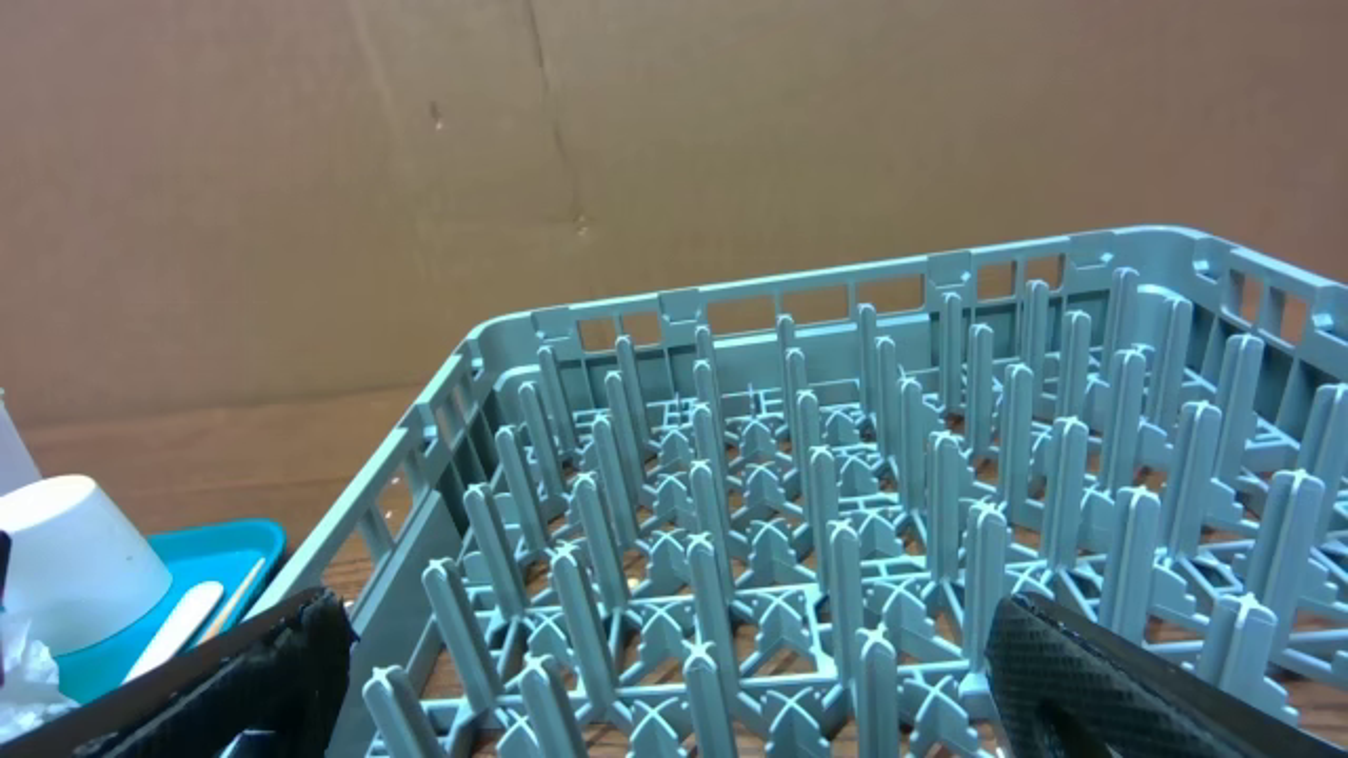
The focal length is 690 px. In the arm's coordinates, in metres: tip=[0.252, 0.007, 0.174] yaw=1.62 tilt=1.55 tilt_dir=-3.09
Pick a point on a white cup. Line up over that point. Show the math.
White cup: at (91, 577)
Going straight down, the gripper lands: below the picture
Offset right in the picture ≈ -0.359 m
Offset up in the picture ≈ 0.228 m
Picture right, in the arm's axes = (cos(yaw), sin(yaw)) = (cos(1.62), sin(1.62)) = (-0.049, 0.999)
Picture up, in the arm's axes = (-sin(yaw), cos(yaw)) = (-0.999, -0.049)
Move = offset right · picture right + offset up · picture up = -0.359 · (-0.049, 0.999) + 0.228 · (-0.999, -0.049) = (-0.210, -0.370) m
Goal = tip + move = (0.252, 0.007) + (-0.210, -0.370) = (0.042, -0.363) m
Length of the move = √((-0.210)² + (-0.370)²) = 0.425 m
Already lined up (within 0.02 m)? 0.425 ≥ 0.02, so no
